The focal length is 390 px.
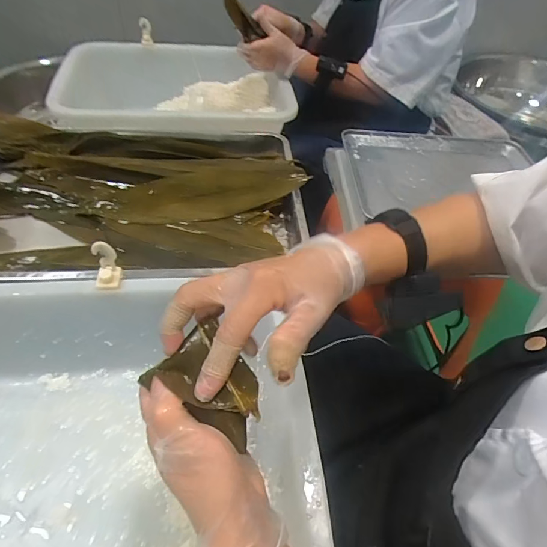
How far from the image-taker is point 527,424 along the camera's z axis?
0.737 feet

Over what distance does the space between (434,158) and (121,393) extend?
64.3cm

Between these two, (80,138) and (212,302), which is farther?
(80,138)

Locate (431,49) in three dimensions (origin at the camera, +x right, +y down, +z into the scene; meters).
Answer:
(0.360, -0.510, 0.889)

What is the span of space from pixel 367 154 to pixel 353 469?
49.1cm

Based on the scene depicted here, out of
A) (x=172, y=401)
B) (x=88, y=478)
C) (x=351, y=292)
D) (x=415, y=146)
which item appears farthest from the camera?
(x=415, y=146)

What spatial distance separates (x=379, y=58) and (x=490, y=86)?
1386mm

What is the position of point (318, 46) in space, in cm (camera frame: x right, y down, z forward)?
(12.4, -63.0, 108.2)

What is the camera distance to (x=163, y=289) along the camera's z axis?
1.685ft

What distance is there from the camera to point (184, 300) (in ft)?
0.901

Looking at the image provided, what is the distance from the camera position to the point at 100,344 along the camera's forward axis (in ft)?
1.830

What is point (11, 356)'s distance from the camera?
0.556m

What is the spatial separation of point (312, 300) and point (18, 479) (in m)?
0.491

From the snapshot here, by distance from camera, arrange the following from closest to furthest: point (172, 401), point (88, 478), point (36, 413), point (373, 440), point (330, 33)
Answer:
point (172, 401)
point (373, 440)
point (88, 478)
point (36, 413)
point (330, 33)

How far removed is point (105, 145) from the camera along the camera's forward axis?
29.37 inches

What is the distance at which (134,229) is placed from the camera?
0.652 m

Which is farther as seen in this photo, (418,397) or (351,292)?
(418,397)

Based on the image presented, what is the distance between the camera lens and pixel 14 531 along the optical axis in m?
0.468

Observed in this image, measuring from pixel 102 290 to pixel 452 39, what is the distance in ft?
3.122

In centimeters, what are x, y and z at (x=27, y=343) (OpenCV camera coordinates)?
(-34.4, 9.8, 54.5)

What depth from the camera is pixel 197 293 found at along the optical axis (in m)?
0.277

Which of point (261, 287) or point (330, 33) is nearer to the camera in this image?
point (261, 287)
